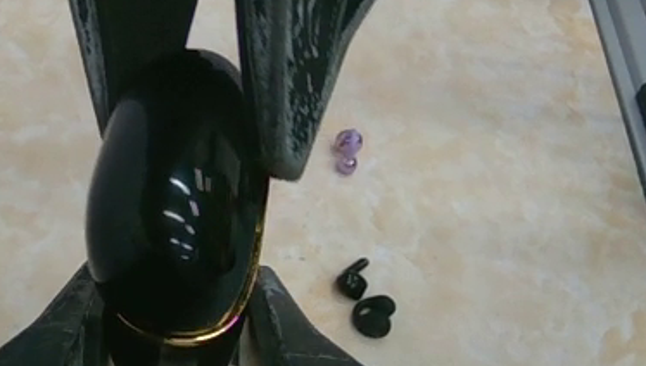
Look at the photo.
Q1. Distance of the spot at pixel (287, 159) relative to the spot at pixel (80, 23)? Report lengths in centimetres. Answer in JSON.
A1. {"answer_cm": 4.2}

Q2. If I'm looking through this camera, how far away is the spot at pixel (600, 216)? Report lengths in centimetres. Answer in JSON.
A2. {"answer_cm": 52.4}

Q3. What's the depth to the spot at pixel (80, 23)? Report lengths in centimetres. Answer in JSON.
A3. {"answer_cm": 12.2}

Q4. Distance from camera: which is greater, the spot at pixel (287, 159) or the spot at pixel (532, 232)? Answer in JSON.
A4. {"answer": "spot at pixel (532, 232)"}

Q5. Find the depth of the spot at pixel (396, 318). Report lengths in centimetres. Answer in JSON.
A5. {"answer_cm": 43.9}

